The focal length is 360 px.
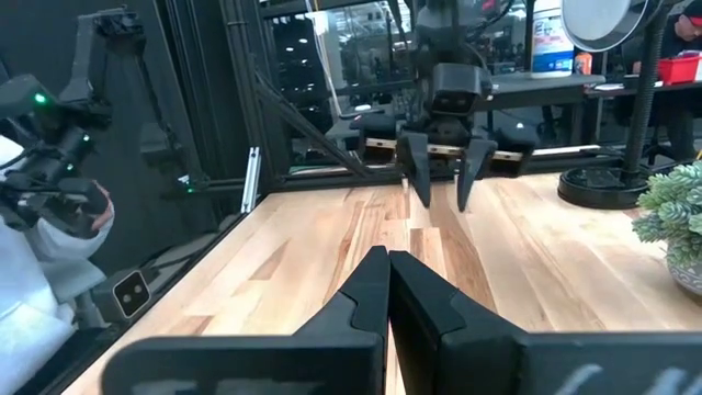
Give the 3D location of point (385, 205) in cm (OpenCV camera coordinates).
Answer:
(4.8, 1.6, 65.5)

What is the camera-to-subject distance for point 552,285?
0.380 m

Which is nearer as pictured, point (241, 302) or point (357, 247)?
point (241, 302)

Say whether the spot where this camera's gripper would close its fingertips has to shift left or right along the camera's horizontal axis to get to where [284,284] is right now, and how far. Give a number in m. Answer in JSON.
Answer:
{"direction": "left", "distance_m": 0.104}

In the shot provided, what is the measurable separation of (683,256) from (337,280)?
0.345 meters

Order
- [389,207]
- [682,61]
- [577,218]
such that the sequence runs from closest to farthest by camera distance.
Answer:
[577,218], [389,207], [682,61]

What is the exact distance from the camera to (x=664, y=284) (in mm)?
358

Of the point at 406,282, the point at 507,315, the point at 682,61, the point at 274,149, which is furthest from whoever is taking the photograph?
the point at 682,61

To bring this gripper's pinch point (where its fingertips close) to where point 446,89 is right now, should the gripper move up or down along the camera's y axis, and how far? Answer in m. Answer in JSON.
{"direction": "up", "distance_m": 0.121}

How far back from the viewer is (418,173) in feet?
1.195

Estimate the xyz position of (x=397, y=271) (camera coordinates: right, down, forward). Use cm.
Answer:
(0.9, 1.8, 8.6)

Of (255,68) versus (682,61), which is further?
(682,61)

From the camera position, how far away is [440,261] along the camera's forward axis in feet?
1.480

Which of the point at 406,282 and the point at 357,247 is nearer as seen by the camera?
the point at 406,282

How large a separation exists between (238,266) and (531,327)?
0.378 m

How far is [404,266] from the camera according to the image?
0.293 feet

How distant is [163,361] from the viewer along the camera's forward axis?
35mm

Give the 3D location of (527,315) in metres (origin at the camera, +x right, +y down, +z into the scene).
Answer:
(0.162, 0.115, 0.342)

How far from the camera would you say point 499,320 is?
0.207ft

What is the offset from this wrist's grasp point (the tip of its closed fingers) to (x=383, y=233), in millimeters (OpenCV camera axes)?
(26, 37, 439)

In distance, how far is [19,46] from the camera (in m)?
1.270

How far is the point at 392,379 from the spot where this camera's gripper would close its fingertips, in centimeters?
22.4

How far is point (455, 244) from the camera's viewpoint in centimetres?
48.9

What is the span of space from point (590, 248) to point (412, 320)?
45.7cm

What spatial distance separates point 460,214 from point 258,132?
1.457 ft

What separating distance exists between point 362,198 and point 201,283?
0.341 meters

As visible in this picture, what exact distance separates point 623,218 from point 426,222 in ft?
0.905
